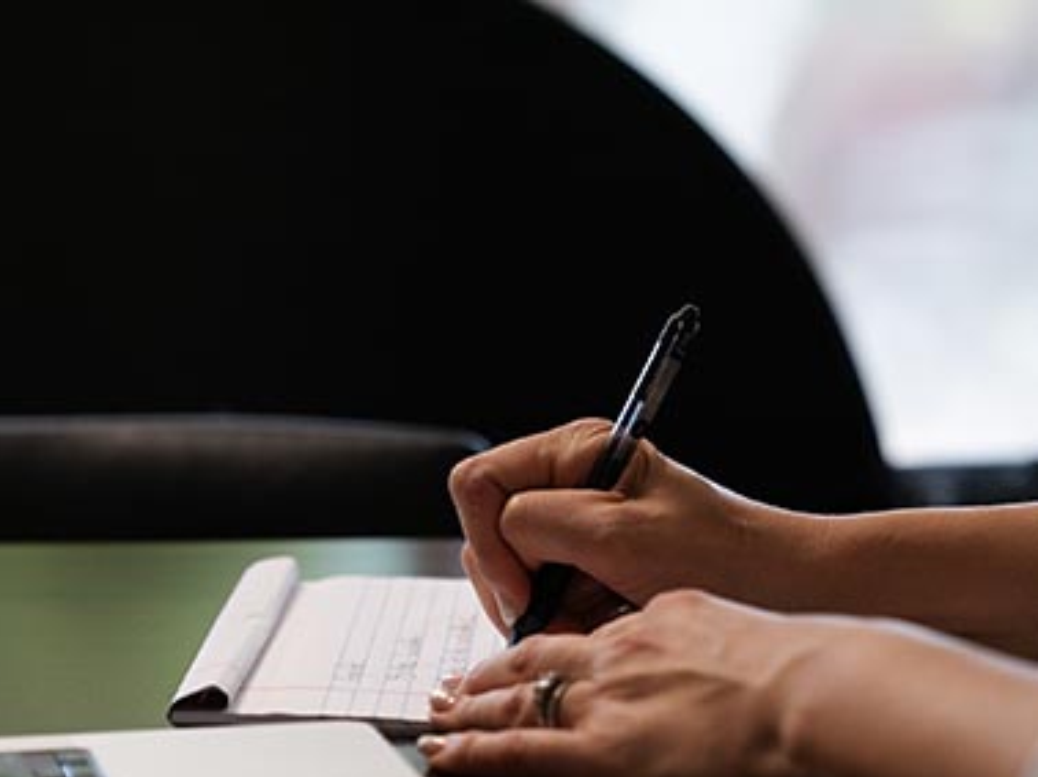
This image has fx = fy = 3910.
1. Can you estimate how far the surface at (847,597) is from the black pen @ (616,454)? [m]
0.10 meters
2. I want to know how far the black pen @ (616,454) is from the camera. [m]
1.41 meters
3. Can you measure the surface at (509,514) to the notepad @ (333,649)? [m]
0.08 meters
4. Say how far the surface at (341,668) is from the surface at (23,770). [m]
0.19 meters
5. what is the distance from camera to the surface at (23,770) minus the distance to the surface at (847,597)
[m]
-0.20 meters
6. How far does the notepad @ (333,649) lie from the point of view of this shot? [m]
1.40 meters
